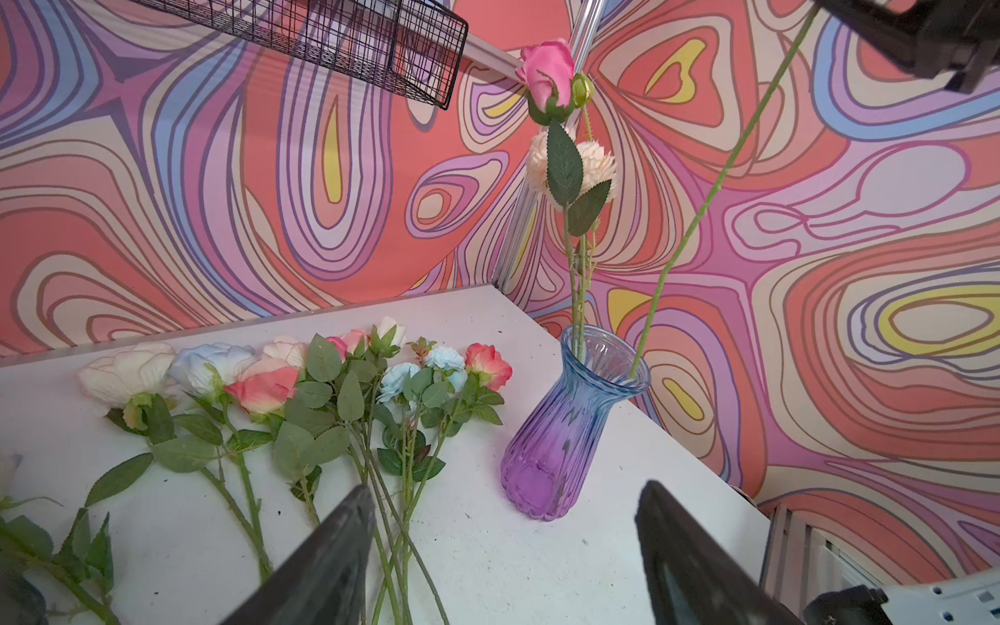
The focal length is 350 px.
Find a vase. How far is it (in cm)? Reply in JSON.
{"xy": [553, 446], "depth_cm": 39.8}
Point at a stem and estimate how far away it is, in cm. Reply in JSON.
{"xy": [220, 487], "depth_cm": 34.9}
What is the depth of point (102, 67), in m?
0.358
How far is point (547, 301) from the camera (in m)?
0.900
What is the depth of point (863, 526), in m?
0.544
